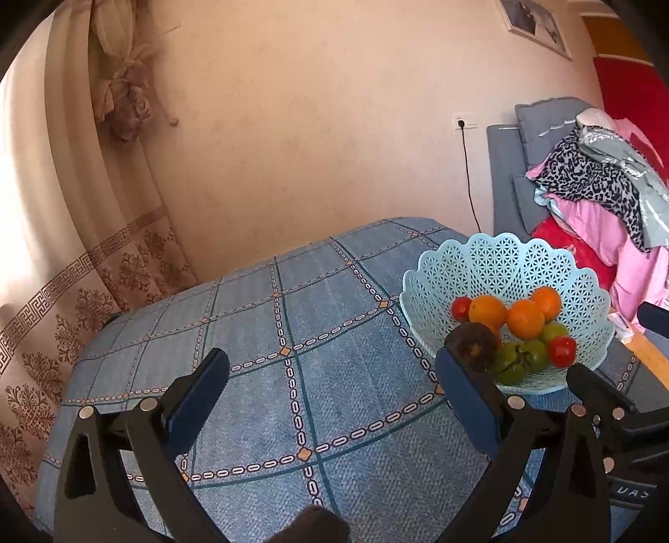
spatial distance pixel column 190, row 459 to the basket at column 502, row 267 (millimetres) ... 399
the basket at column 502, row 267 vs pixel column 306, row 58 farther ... pixel column 306, row 58
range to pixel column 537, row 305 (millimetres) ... 181
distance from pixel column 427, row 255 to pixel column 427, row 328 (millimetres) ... 89
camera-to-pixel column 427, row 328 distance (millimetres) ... 215
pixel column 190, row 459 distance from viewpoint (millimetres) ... 173
